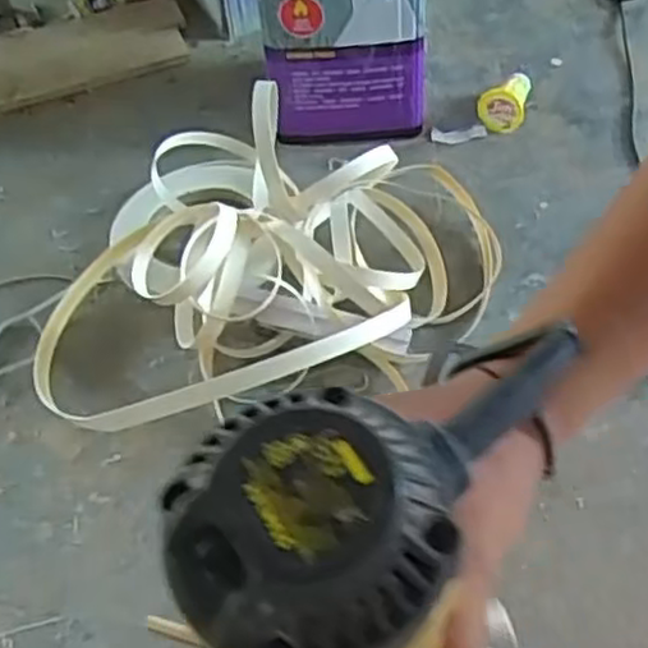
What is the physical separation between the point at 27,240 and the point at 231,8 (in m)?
0.56

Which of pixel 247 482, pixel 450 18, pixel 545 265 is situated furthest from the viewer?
pixel 450 18

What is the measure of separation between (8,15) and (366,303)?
3.324 feet

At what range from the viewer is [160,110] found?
4.575 feet

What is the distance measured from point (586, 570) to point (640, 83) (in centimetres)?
85.6

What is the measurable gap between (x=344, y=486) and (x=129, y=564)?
0.80m

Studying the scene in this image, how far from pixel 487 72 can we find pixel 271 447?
4.418ft

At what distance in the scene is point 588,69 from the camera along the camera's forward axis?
1424mm

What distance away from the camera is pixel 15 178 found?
1.34 m

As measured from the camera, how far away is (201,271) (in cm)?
96.5

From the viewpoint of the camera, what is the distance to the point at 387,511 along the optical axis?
21.2cm

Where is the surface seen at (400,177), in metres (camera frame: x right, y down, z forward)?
(0.114, -0.217, 1.246)

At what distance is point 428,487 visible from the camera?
0.22 m

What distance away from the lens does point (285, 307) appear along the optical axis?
105.9 cm

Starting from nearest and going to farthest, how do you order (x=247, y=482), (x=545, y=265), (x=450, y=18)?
(x=247, y=482), (x=545, y=265), (x=450, y=18)

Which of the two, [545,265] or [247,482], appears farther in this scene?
[545,265]

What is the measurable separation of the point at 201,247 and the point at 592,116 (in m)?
0.73

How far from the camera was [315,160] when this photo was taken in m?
1.34

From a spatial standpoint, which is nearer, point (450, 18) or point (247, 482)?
point (247, 482)

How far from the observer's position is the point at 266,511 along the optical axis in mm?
212

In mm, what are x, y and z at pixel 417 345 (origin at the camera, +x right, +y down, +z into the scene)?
(120, 26, 1087)

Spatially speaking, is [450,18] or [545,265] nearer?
[545,265]

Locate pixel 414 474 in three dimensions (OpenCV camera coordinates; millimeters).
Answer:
(24, 38, 222)
